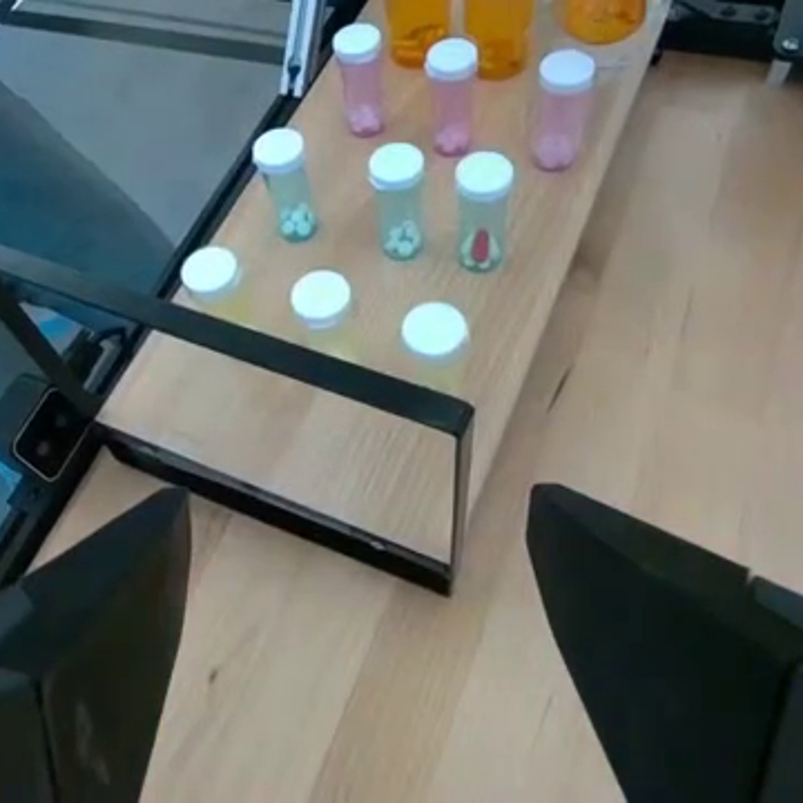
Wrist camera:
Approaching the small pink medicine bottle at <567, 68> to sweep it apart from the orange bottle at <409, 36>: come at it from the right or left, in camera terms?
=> Left
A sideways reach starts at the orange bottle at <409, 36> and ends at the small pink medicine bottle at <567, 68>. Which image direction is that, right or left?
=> Right
